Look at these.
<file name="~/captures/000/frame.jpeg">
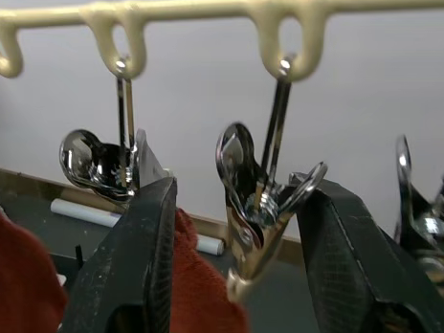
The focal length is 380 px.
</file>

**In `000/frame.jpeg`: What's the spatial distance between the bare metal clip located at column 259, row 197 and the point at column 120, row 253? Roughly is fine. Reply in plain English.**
Roughly 5 centimeters in a straight line.

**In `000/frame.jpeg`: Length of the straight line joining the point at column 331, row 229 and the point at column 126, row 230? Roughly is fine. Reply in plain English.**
It's about 4 centimeters.

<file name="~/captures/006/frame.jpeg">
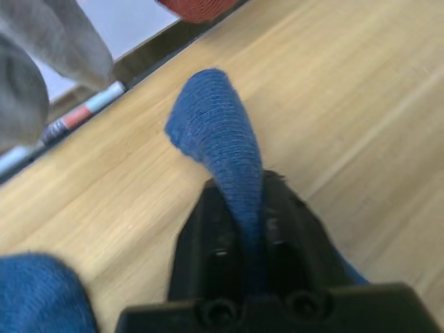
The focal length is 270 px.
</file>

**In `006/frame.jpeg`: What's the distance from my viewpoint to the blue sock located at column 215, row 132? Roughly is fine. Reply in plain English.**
Looks like 9 centimeters.

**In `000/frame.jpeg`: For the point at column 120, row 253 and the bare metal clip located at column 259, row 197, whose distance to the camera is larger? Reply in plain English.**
It would be the bare metal clip located at column 259, row 197.

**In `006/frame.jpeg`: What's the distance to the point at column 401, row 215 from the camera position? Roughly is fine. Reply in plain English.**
I'd say 12 centimeters.

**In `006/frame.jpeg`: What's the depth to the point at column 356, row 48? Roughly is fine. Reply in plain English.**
Maybe 16 centimeters.

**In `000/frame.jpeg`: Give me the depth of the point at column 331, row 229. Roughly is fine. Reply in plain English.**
Approximately 8 centimeters.

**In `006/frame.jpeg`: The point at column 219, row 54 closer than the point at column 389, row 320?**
No.

